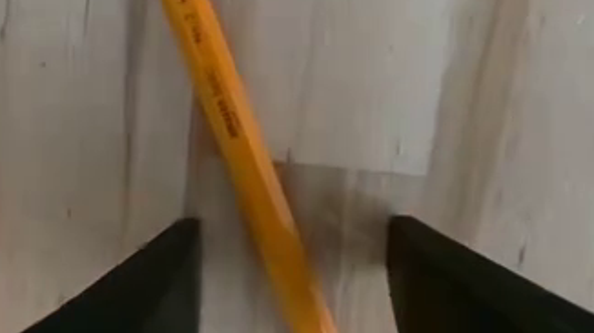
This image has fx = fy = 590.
[request] How far does pixel (578, 259) lie from the point of view of this shot?
Options: 17.8 centimeters | 11.8 centimeters | 26.7 centimeters | 40.0 centimeters
[reply] 11.8 centimeters
[request] Which is further off, pixel (347, 108) or pixel (563, 302)?
Options: pixel (347, 108) | pixel (563, 302)
[reply] pixel (347, 108)
[request] What depth does the camera see pixel (430, 246) at?
Options: 9.5 centimeters | 6.5 centimeters
[reply] 9.5 centimeters
[request] If I'm looking through this camera, how far away is pixel (276, 304)?
Options: 4.7 centimeters | 7.3 centimeters | 11.4 centimeters
[reply] 11.4 centimeters
[request] Give me the range from the camera to pixel (498, 175).
Options: 23.1 centimeters | 11.4 centimeters
[reply] 11.4 centimeters
[request] Tell me the distance from the camera to pixel (511, 142).
Options: 11.3 centimeters | 24.1 centimeters
[reply] 11.3 centimeters
